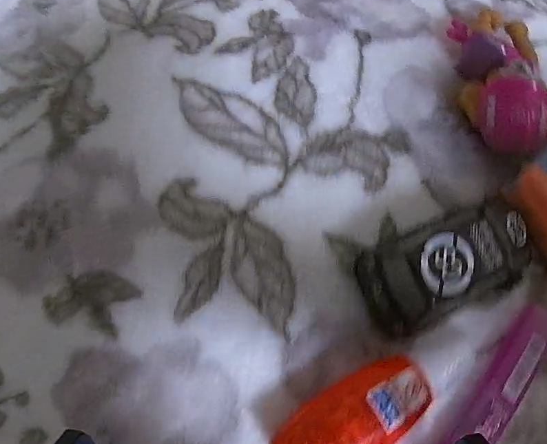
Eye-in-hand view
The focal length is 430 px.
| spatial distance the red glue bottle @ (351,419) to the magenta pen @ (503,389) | 6.2 cm |
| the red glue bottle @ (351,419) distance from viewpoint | 11.1 cm |
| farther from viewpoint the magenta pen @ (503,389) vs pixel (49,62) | pixel (49,62) |
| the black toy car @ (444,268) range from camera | 13.0 cm |
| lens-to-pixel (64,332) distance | 12.7 cm |
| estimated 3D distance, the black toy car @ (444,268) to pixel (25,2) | 23.5 cm |
